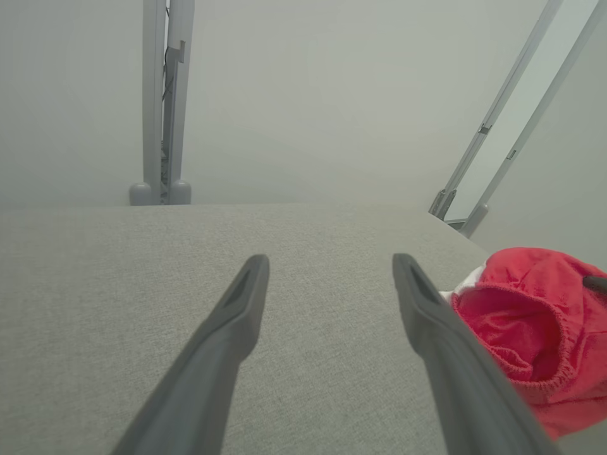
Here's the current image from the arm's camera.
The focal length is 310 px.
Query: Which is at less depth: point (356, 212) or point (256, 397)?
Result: point (256, 397)
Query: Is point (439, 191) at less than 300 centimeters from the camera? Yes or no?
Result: Yes.
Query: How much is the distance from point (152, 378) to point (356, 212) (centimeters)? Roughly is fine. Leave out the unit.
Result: 36
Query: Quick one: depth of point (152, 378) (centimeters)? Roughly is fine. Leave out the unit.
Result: 19
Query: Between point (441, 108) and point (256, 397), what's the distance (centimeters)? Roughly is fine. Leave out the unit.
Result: 92
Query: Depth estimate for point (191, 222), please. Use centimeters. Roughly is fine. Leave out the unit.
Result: 35
